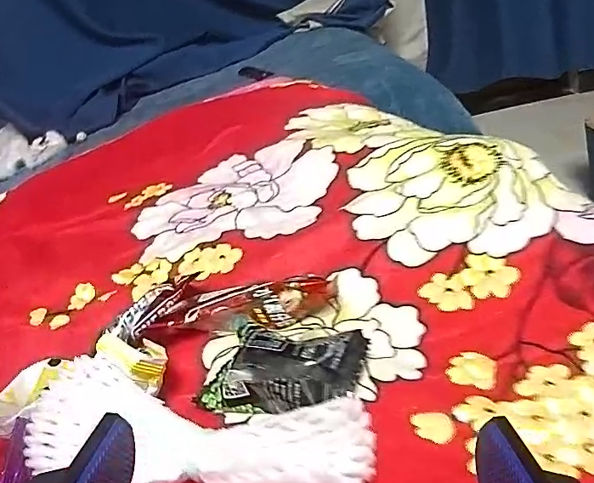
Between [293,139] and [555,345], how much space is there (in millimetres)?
301

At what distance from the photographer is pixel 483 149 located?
33.2 cm

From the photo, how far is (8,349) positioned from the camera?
30.6 cm

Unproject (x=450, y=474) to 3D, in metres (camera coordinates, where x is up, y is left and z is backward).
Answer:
(-0.084, -0.056, -0.171)

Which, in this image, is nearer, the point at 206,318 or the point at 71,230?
the point at 206,318

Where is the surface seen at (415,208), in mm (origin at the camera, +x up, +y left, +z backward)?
(21, -72, -312)

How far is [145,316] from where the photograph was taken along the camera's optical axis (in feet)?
0.950

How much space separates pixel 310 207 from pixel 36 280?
0.224 metres

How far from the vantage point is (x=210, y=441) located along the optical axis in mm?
187

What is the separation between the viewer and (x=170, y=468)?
188 millimetres

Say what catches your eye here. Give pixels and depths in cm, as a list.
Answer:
- striped silver wrapper [148, 314]: 29.0 cm
- white foam netting sleeve [242, 454]: 17.4 cm
- purple foil wrapper [12, 470]: 18.3 cm

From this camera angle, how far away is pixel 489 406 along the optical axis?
0.192 metres

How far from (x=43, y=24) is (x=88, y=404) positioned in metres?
1.544

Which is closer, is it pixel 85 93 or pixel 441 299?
pixel 441 299

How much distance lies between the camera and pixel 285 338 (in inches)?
9.65

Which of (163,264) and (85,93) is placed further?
(85,93)

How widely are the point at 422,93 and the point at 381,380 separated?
780mm

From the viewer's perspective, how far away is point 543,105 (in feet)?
5.909
